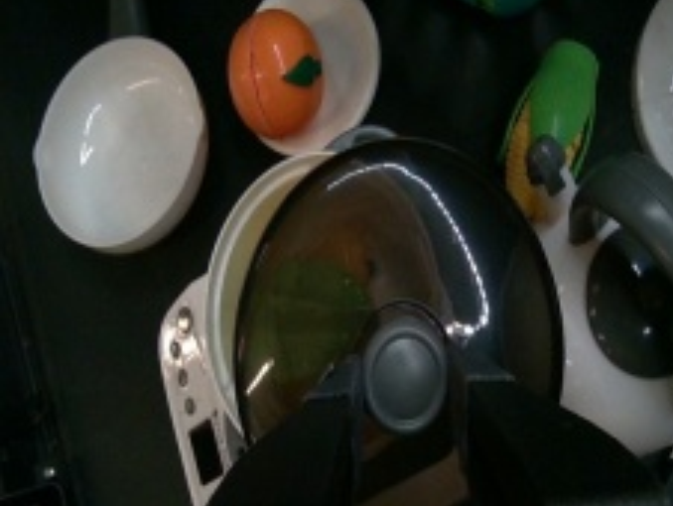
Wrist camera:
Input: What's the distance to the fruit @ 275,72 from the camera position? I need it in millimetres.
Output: Its depth is about 255 millimetres.
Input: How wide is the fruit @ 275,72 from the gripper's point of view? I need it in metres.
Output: 0.053 metres wide.
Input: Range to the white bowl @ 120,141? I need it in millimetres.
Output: Maybe 324 millimetres.
